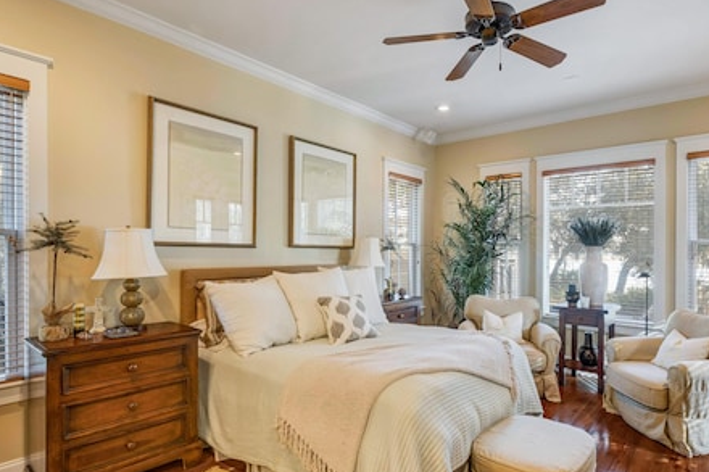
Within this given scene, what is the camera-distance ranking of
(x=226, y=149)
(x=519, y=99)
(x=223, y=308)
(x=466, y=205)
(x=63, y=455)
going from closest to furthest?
(x=63, y=455) → (x=223, y=308) → (x=226, y=149) → (x=519, y=99) → (x=466, y=205)

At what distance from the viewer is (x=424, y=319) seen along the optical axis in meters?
5.46

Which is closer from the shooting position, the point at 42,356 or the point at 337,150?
the point at 42,356

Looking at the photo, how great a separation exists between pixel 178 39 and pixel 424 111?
8.24 ft

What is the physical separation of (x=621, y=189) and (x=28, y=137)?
4844 millimetres

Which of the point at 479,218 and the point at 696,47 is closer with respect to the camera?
the point at 696,47

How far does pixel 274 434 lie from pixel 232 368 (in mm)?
526

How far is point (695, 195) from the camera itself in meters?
3.57

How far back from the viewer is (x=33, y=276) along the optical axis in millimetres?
2570

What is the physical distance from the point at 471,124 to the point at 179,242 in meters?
3.64

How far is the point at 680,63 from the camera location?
3181 mm

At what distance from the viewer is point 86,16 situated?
2868 millimetres

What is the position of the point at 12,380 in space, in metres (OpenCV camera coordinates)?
(-1.87, 0.82, 2.49)

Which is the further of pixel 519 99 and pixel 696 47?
pixel 519 99

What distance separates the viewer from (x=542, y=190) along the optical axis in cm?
457

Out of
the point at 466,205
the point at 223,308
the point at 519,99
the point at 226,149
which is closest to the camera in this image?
the point at 223,308

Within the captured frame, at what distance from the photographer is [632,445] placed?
8.41ft

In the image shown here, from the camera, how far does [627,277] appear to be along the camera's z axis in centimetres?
396

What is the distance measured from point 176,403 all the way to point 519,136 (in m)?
4.42

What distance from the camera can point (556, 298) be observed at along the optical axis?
14.6ft

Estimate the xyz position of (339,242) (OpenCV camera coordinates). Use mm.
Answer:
(-128, 80, 4328)

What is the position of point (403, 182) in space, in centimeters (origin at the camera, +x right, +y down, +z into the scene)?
(65, -66, 518)

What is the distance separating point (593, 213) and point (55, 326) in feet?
15.3
